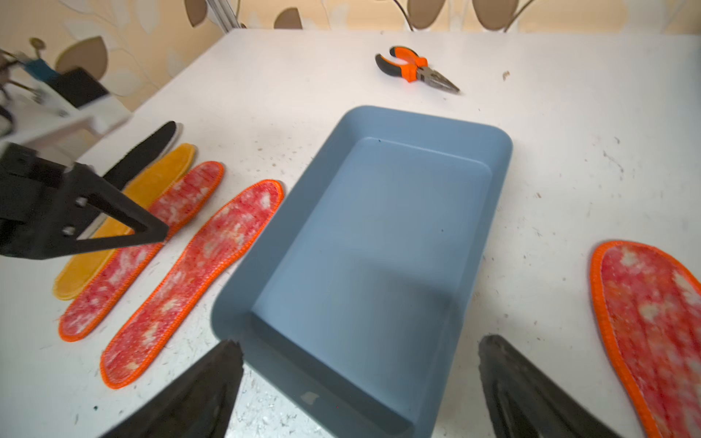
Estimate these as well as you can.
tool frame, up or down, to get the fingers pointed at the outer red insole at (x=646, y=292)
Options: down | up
down
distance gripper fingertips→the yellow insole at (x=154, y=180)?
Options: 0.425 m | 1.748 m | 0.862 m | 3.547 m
0.425 m
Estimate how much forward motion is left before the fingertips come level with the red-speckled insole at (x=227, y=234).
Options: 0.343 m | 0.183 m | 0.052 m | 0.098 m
0.183 m
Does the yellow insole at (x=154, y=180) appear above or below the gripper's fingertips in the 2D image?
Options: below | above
above
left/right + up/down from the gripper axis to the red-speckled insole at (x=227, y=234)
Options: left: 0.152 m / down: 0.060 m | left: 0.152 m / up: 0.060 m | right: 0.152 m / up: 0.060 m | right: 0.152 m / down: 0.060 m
left: 0.152 m / down: 0.060 m
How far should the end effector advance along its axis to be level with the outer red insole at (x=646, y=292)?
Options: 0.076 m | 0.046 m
0.076 m
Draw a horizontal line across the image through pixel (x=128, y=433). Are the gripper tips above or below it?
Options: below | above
above
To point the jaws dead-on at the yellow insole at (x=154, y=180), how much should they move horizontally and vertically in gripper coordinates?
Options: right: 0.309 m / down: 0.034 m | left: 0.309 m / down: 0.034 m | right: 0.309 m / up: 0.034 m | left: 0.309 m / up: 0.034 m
left: 0.309 m / down: 0.034 m
